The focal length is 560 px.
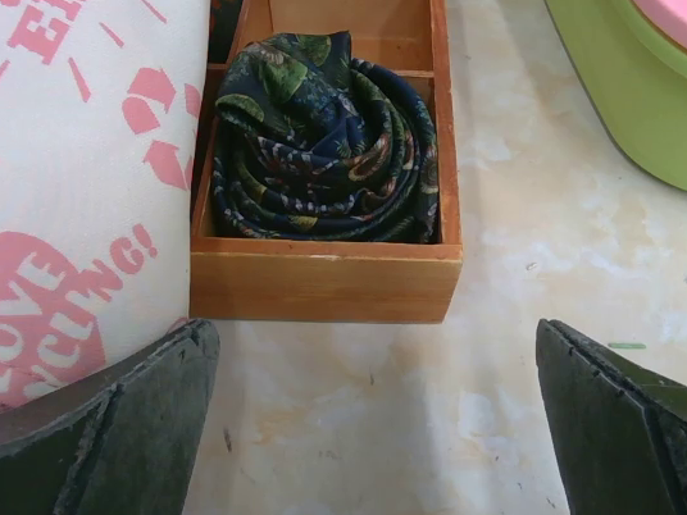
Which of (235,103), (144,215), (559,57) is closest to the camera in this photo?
(144,215)

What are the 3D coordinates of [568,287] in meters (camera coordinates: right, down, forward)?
(0.093, 0.012, 0.224)

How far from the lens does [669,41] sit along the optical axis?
0.589 ft

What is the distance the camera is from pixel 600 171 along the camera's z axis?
25.4cm

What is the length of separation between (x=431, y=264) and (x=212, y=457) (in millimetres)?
102

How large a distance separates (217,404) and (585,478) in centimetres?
13.6

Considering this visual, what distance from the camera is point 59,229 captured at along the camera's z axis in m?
0.117

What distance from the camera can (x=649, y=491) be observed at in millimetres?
84

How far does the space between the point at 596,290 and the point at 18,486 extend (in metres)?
0.211

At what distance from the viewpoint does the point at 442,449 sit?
0.634 feet

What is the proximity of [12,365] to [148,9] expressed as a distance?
8.9 cm

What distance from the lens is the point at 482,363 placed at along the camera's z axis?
8.22 inches

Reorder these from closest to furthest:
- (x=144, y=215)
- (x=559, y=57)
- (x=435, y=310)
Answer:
1. (x=144, y=215)
2. (x=435, y=310)
3. (x=559, y=57)

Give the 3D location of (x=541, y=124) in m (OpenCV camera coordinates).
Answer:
(0.099, -0.066, 0.271)

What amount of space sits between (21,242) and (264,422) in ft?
0.375

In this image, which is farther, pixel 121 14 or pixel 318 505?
pixel 318 505

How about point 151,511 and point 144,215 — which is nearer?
point 151,511

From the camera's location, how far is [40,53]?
0.412 feet

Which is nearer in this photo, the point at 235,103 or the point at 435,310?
the point at 235,103

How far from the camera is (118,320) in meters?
0.125

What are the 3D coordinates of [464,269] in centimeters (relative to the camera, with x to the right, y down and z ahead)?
(5.1, 0.5, 23.1)

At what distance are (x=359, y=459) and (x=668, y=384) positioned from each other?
0.119 metres

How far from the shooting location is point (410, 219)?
192 mm
